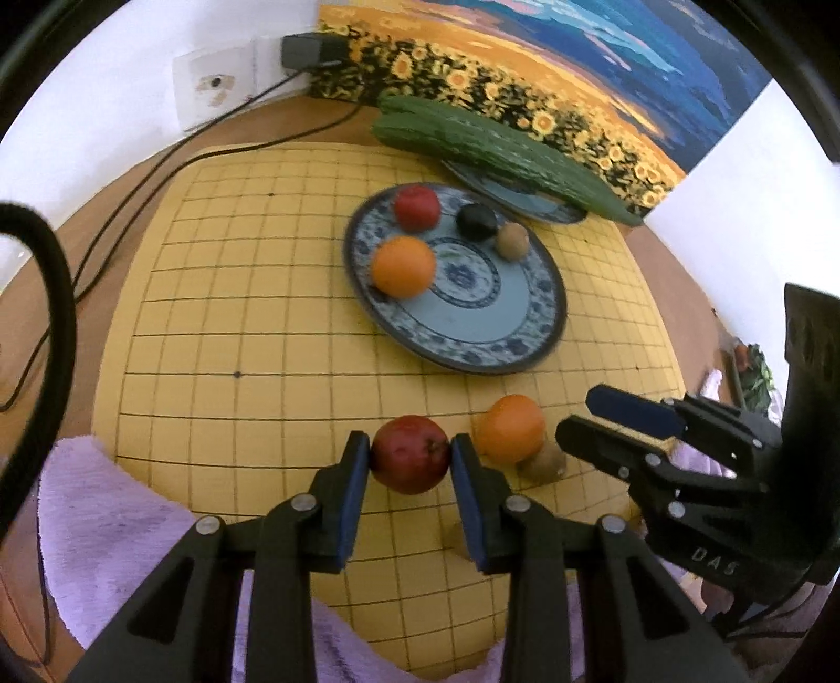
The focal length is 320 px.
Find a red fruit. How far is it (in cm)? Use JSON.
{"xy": [409, 451], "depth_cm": 10.9}
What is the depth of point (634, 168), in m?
0.29
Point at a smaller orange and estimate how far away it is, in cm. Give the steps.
Location: (403, 264)
Opposite edges: (370, 267), (436, 267)
Size in the image = 436 - 370 = 66 px
Physical size: about 3.3 cm
Depth = focal length * physical size / size in the image = 320 * 3.3 / 66 = 16.0 cm
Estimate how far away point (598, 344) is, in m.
0.21
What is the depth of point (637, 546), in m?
0.05
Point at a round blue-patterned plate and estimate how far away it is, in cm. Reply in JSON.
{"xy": [488, 314], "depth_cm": 18.8}
